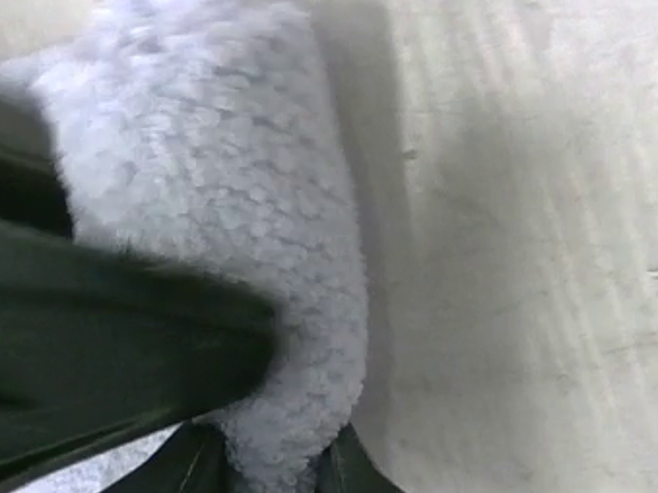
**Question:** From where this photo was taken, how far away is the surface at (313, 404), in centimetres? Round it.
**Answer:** 13 cm

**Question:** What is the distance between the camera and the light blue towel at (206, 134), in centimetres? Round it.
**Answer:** 12 cm

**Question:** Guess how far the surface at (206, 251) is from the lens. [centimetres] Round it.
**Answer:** 12 cm

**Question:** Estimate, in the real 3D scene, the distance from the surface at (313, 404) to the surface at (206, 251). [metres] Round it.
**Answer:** 0.03 m

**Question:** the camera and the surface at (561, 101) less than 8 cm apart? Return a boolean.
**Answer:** False

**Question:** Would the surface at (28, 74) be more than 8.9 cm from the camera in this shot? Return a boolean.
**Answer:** True

